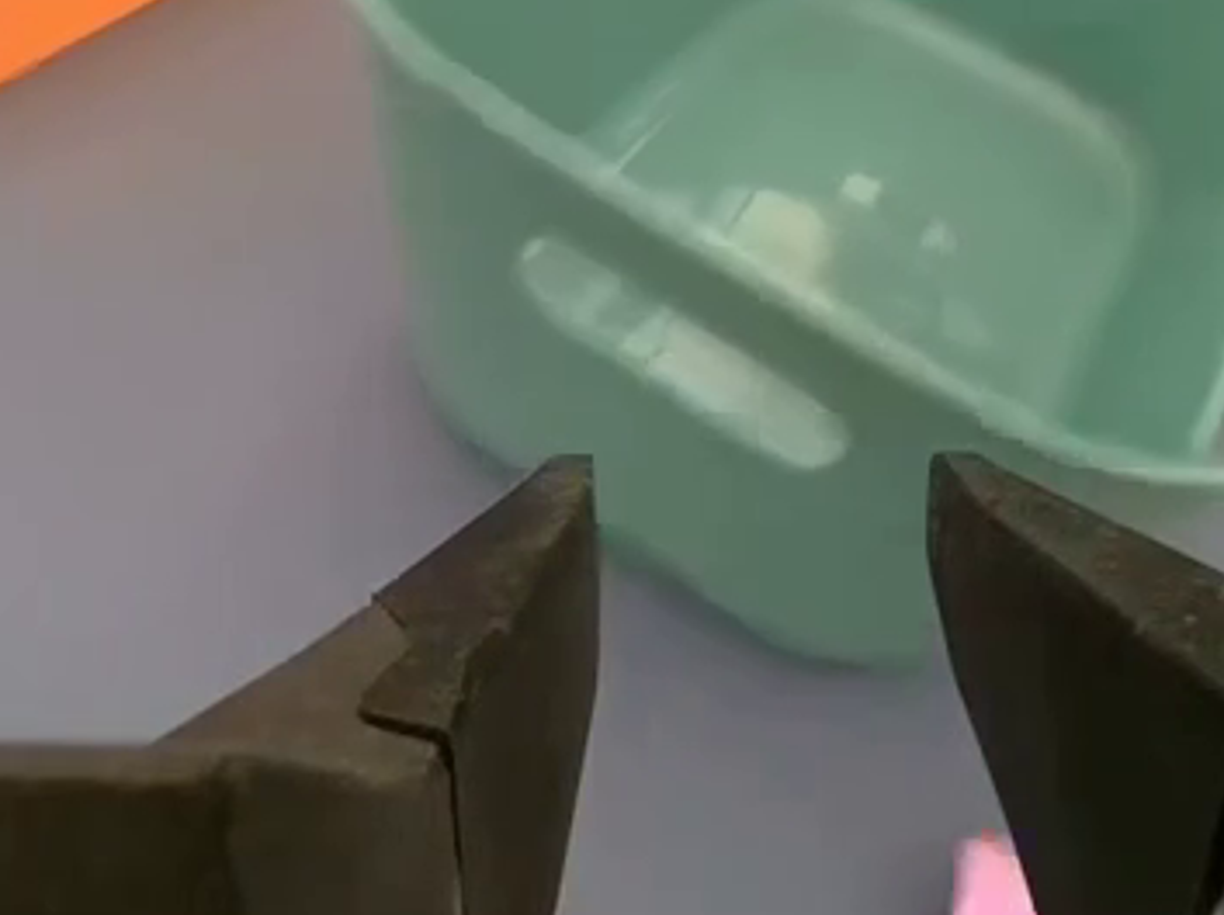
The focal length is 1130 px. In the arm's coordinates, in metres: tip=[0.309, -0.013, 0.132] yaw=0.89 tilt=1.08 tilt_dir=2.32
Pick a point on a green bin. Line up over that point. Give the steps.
Green bin: pixel (861, 60)
Going straight down, the gripper lands at: (529, 889)
Error right in the image ≈ 0.091 m
Error up in the image ≈ 0.262 m
Image right, in the arm's axes = (cos(yaw), sin(yaw)) = (cos(0.89), sin(0.89)) = (0.629, 0.777)
Image up, in the arm's axes = (-sin(yaw), cos(yaw)) = (-0.777, 0.629)
Move = error right × image right + error up × image up = 0.091 × (0.629, 0.777) + 0.262 × (-0.777, 0.629) = (-0.146, 0.236) m
Target = tip + move = (0.309, -0.013) + (-0.146, 0.236) = (0.163, 0.223) m
Length of the move = √((-0.146)² + 0.236²) = 0.278 m
Lined up to begin with (within 0.02 m)? 0.278 ≥ 0.02, so no
